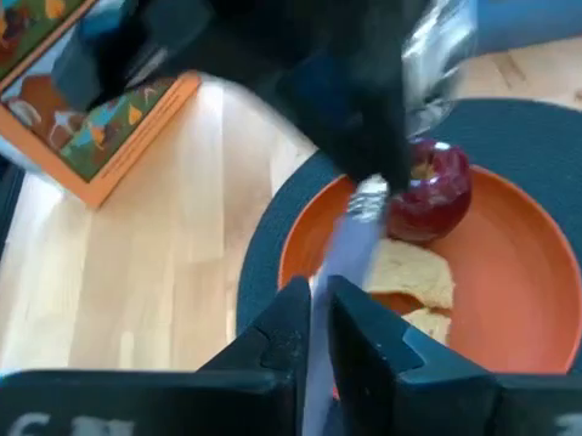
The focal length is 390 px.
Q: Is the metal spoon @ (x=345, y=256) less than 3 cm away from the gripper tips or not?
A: yes
